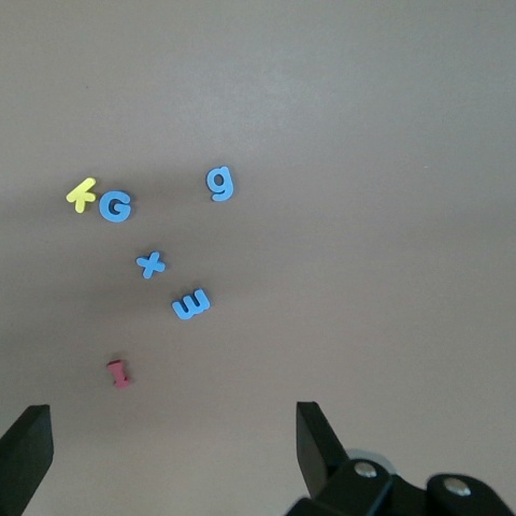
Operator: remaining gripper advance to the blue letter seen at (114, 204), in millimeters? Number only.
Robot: 271
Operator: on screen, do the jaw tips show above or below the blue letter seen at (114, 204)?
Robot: below
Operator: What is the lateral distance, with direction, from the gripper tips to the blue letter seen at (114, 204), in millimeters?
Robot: left 75
